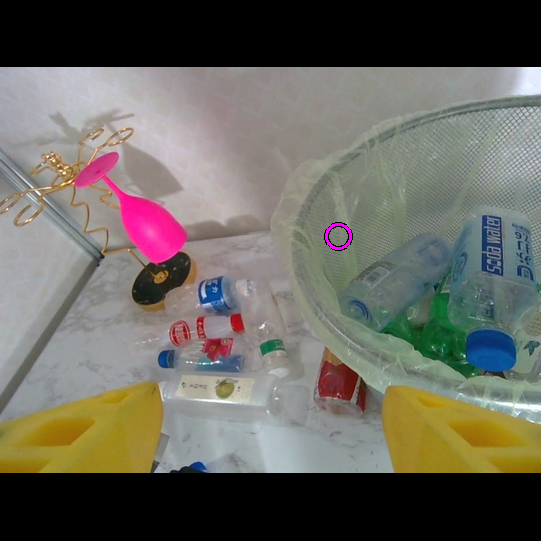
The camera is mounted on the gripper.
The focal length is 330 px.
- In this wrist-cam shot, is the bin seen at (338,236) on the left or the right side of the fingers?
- right
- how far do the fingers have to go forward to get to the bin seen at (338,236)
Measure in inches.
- 8.9 inches
